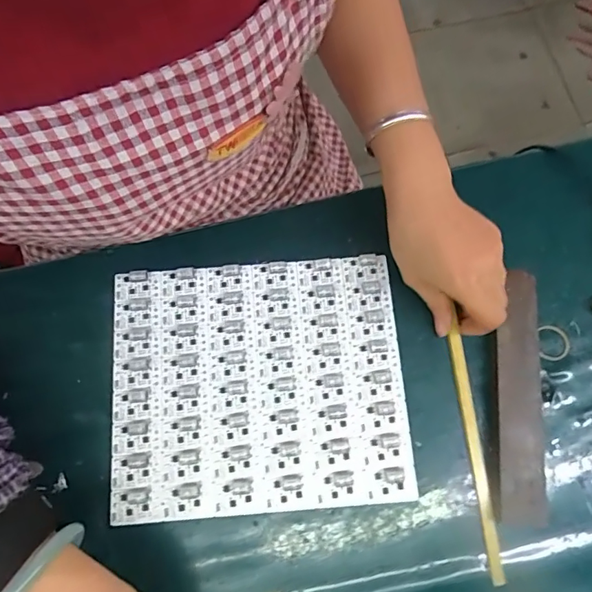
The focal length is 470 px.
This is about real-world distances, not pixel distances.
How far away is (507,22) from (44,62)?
1.699 meters

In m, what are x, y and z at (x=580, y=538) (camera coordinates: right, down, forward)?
(0.221, 0.188, 0.368)

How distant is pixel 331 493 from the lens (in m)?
0.375

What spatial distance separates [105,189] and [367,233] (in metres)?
0.242

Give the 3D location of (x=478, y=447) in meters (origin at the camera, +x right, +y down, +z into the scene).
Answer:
(0.148, 0.122, 0.384)

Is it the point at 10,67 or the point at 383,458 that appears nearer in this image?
the point at 10,67

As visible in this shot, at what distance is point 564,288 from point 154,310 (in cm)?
36.8

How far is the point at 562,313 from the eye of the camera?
0.423 metres

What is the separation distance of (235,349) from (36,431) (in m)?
0.175

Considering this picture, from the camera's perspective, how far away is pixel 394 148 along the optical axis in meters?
0.380

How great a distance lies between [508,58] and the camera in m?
1.477

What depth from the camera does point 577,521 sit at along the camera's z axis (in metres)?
0.371

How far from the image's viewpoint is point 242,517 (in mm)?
373

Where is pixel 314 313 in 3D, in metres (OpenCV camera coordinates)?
(0.016, 0.015, 0.412)

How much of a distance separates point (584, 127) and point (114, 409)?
4.729ft

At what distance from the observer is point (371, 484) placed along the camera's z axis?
377 mm

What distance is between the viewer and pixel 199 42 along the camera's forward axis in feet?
0.740

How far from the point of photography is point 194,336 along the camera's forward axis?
40.7 centimetres

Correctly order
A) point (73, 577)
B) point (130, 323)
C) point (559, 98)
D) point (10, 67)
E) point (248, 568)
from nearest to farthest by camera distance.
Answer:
1. point (10, 67)
2. point (73, 577)
3. point (248, 568)
4. point (130, 323)
5. point (559, 98)

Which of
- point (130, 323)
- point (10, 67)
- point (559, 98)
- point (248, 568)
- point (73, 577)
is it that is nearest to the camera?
point (10, 67)

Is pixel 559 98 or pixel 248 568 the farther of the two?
pixel 559 98

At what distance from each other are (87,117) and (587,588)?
1.528 feet

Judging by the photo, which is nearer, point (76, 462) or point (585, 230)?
point (76, 462)
